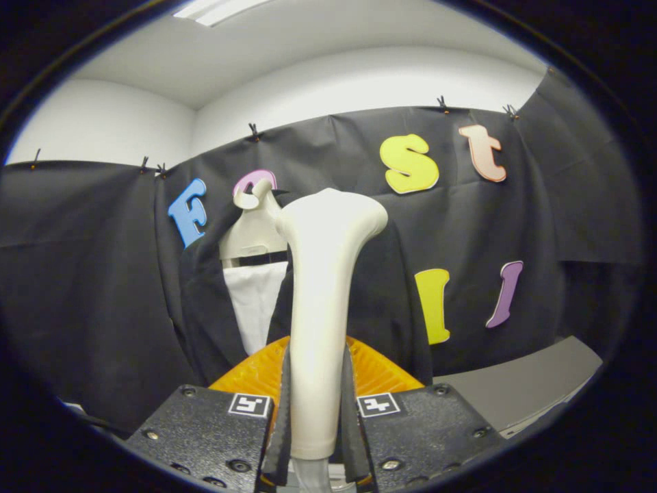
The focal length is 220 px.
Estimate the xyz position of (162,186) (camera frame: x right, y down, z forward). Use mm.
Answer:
(-848, -360, 852)

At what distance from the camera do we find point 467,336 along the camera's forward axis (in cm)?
60.1

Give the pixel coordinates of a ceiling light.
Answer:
(218, 11)

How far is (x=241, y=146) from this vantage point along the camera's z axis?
0.825 metres

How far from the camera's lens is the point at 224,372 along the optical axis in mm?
285

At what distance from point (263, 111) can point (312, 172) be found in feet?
2.646

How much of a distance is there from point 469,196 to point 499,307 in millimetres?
462

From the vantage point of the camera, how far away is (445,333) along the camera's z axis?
0.613 m

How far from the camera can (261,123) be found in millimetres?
1060

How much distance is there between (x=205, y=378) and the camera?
0.998ft

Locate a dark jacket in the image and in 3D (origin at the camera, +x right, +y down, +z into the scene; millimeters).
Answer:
(382, 287), at (66, 58, 261)

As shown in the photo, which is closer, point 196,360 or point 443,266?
point 196,360

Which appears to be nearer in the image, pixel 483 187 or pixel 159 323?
pixel 483 187

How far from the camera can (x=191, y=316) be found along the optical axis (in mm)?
298

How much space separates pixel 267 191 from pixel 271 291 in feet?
0.583

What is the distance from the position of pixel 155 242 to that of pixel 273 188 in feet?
2.077

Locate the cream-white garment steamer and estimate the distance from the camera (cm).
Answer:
[320, 287], 12.2 cm

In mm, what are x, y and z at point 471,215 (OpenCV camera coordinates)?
(480, -120, 616)

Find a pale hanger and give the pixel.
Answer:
(256, 226)

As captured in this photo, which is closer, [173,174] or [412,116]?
[412,116]

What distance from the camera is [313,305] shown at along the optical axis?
11.8 cm
